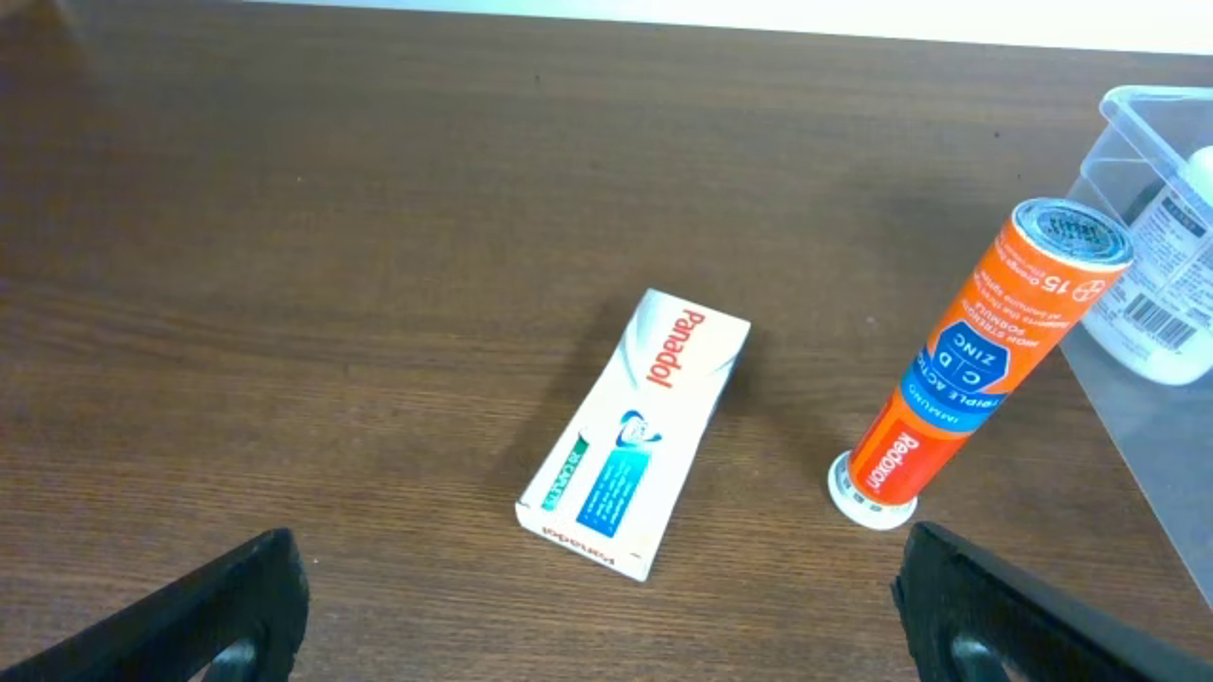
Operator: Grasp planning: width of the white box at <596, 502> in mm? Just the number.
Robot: 46
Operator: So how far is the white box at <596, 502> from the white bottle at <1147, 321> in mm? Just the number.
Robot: 245
